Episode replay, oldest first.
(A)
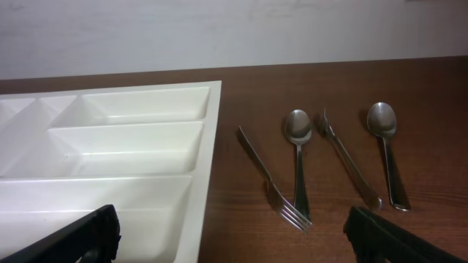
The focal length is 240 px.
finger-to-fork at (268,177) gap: 22.0 centimetres
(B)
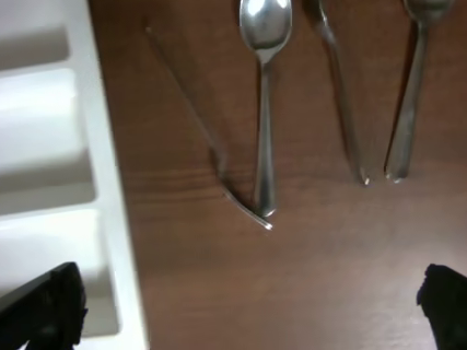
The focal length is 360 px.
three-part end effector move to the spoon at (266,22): 1.0 centimetres to the right, 4.8 centimetres up, 21.9 centimetres forward
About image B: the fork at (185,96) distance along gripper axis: 21.5 centimetres
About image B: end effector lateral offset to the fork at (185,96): 5.7 centimetres to the left
